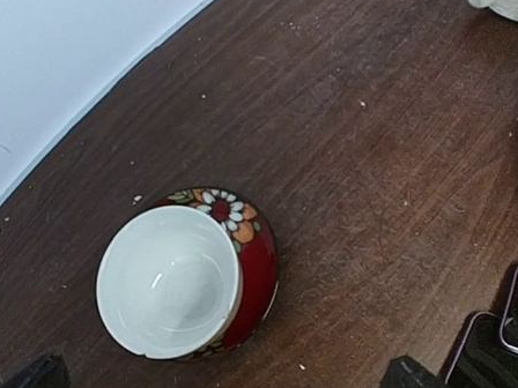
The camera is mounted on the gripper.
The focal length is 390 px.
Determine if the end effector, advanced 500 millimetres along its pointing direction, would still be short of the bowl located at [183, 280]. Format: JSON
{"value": false}
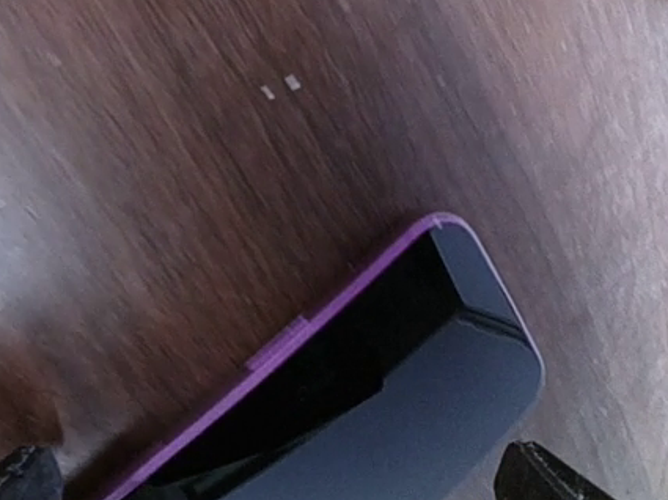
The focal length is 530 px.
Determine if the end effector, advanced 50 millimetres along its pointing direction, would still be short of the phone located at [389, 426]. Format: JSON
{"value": false}
